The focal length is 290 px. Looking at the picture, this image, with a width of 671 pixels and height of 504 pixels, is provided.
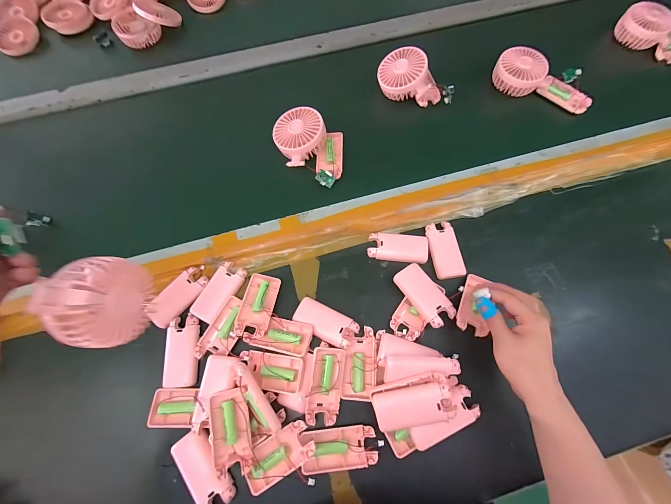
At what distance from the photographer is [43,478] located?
38.1 centimetres

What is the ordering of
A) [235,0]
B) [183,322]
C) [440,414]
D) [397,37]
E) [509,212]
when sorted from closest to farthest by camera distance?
[440,414]
[183,322]
[509,212]
[397,37]
[235,0]

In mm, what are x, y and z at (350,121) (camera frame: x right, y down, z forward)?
(33, -288, 642)

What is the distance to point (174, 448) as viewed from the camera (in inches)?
14.45

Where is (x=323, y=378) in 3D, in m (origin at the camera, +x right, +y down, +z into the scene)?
(-0.016, 0.168, 0.385)

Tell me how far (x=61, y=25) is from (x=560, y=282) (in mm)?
1061

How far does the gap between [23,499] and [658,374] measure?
2.780 feet

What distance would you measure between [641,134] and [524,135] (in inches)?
6.74

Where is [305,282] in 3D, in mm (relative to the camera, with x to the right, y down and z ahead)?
(-47, 48, 458)

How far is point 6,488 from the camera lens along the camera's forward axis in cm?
37.4

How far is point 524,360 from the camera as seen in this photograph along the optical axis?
1.046 feet

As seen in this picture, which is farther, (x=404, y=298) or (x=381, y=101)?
(x=381, y=101)

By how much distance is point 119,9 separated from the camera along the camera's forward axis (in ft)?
1.96

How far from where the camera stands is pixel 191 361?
0.41 metres

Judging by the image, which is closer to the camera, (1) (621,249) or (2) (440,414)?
(2) (440,414)

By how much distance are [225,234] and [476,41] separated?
0.59 metres

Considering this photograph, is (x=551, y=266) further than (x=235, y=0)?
No

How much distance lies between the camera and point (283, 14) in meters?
0.72

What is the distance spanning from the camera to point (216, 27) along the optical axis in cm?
66.2

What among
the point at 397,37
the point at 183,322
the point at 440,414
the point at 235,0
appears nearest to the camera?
the point at 440,414

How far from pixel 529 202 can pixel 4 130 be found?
37.75 inches

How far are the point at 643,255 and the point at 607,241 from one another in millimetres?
49

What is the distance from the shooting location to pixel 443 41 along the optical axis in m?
0.56
